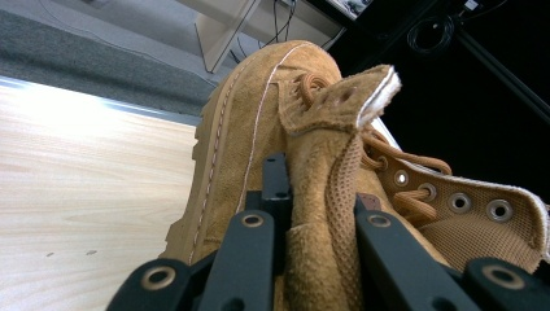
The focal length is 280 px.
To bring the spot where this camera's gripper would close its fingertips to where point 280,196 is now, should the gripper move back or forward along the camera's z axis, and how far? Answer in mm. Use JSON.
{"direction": "back", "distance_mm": 31}

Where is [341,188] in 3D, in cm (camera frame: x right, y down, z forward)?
(1.8, 0.9, 7.7)

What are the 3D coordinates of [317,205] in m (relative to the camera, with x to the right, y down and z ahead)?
(0.011, 0.013, 0.075)

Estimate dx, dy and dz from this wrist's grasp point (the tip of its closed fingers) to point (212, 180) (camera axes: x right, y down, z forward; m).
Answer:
(-0.041, 0.005, 0.029)

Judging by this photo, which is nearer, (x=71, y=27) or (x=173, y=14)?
(x=71, y=27)

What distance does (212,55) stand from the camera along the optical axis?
1.70m

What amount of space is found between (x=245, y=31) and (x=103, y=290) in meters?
1.54

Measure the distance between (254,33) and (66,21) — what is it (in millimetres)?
902

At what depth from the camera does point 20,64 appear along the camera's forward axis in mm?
1044

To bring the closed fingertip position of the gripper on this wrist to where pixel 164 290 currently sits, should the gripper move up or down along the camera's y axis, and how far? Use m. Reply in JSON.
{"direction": "down", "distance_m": 0.018}

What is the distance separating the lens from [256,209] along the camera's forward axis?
8.2cm

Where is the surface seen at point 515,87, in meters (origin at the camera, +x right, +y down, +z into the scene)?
(0.806, -0.229, 0.934)

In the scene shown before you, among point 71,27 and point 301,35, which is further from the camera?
point 301,35

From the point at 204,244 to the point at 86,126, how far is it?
321mm

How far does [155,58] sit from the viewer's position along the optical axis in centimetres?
150.1

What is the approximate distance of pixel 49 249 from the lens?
26.1cm

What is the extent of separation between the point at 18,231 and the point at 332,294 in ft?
1.03

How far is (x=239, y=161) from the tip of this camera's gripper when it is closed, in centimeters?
3.7

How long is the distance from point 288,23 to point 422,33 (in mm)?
693

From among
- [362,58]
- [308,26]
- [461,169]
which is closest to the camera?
[461,169]

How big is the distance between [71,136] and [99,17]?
4.792ft

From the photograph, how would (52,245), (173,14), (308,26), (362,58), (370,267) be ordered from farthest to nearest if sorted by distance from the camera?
(173,14)
(308,26)
(362,58)
(52,245)
(370,267)

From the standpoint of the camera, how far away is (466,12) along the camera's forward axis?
1.02m

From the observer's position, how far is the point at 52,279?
0.25 meters

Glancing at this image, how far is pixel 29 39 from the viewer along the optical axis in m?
1.12

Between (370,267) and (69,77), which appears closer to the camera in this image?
(370,267)

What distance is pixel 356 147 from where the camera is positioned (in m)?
0.08
